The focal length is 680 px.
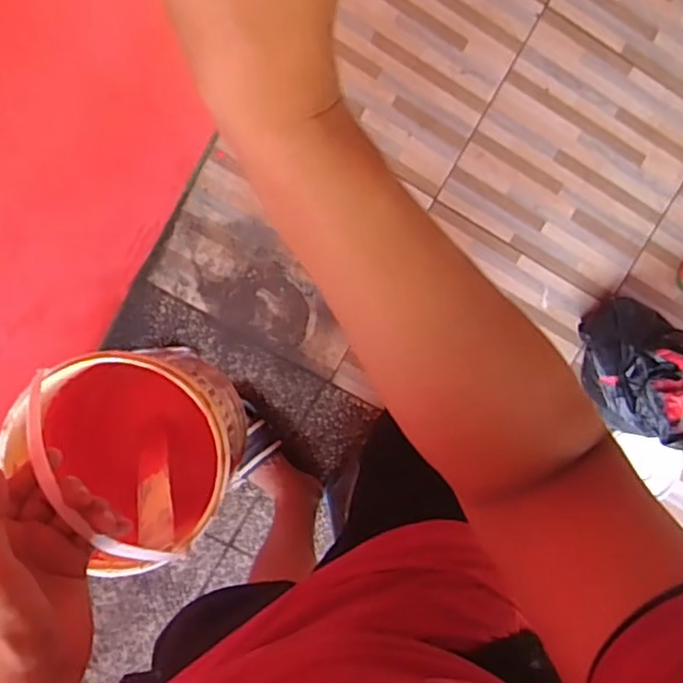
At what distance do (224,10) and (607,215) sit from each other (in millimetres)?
1305

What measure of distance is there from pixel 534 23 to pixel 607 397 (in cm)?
73.2

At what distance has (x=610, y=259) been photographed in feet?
4.454

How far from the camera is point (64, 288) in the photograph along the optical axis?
0.910 m

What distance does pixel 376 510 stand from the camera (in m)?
0.738

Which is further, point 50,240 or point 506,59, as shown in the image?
point 506,59

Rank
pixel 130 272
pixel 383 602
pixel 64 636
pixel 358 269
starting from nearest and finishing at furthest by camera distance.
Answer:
pixel 358 269
pixel 64 636
pixel 383 602
pixel 130 272

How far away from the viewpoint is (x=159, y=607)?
57.73 inches

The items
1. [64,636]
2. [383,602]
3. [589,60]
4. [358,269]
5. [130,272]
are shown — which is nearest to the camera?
[358,269]

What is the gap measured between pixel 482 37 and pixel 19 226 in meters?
0.991

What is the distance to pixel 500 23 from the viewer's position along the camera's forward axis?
131.4cm

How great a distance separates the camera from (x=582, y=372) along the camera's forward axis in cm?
135.1

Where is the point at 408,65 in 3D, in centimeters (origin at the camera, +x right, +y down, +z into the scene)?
(13.0, -52.7, 132.4)

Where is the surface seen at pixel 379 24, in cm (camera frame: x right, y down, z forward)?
(7.2, -59.6, 130.5)

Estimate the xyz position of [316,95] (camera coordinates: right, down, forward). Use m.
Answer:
(-0.008, -0.078, 0.220)

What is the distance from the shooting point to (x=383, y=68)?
4.211ft

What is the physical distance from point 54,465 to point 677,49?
1.394 meters

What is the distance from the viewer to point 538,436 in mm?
303

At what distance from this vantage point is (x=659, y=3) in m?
1.336

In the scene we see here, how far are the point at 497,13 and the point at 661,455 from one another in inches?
37.19

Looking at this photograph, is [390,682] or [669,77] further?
[669,77]

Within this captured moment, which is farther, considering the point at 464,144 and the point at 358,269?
the point at 464,144

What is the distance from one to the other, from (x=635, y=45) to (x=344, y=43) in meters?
0.581
